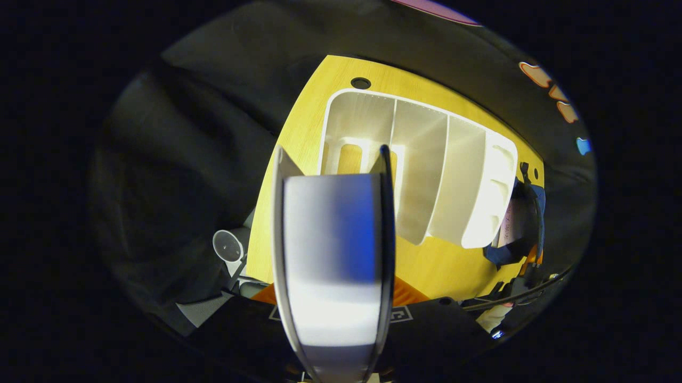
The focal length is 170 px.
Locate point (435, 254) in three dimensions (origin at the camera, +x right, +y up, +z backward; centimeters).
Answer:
(26.0, -18.4, -39.8)

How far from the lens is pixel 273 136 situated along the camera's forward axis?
661mm

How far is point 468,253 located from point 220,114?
3.006 feet

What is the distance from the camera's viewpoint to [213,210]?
2.217 feet

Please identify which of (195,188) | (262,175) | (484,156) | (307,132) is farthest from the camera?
(262,175)

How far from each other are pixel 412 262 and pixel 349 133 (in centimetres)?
39.3

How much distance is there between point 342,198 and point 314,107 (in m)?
0.38

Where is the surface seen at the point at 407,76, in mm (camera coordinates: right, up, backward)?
(199, 405, -363)

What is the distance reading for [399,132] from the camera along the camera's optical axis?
27.5 centimetres

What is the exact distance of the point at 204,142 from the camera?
1.264 feet

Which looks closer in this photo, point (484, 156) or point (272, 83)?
point (484, 156)

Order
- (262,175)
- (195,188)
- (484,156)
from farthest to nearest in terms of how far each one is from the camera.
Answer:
(262,175) > (195,188) > (484,156)

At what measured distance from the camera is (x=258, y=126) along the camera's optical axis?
21.78 inches

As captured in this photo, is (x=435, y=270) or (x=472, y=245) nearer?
(x=472, y=245)

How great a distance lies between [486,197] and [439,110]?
0.621 feet

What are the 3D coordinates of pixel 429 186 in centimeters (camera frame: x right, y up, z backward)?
(14.1, 1.6, -24.8)

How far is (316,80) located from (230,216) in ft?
2.90

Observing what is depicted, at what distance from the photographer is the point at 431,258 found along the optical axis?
0.40 m

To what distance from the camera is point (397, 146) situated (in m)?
0.36

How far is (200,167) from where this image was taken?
0.44m

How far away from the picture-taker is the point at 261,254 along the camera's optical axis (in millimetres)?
346

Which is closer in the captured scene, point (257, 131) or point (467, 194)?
point (467, 194)

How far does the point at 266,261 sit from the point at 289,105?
1.878 feet
